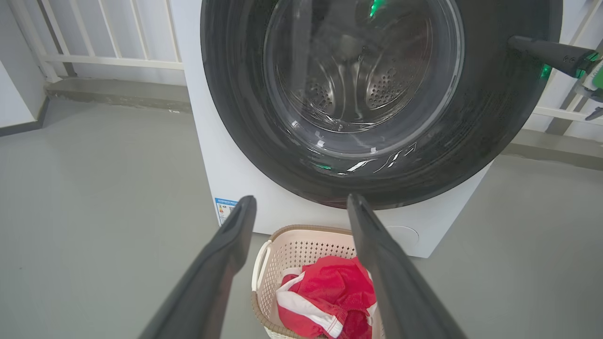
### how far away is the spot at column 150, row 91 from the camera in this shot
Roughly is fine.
Approximately 1337 millimeters.

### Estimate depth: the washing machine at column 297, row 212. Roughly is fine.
Approximately 581 millimeters.

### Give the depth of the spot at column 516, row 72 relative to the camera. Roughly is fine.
Approximately 302 millimeters.

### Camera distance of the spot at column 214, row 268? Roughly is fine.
Approximately 71 millimeters.

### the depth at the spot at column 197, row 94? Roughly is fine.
Approximately 433 millimeters.

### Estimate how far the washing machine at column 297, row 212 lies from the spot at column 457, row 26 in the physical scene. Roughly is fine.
Approximately 464 millimeters.

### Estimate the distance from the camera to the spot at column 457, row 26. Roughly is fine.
Approximately 317 millimeters.

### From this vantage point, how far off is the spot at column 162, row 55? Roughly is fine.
Approximately 1204 millimeters.

